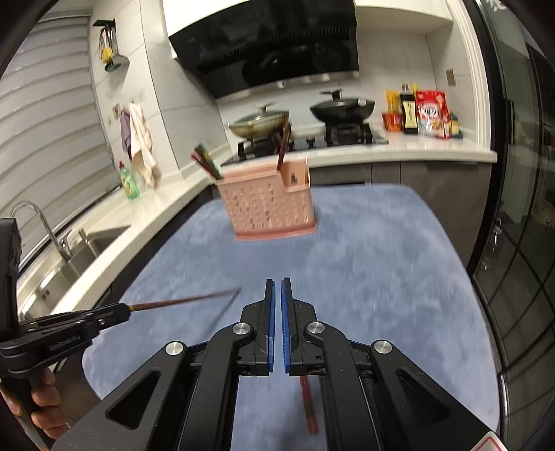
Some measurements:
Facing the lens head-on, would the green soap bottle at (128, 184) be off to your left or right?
Right
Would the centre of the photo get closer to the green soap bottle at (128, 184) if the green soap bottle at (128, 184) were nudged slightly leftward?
No
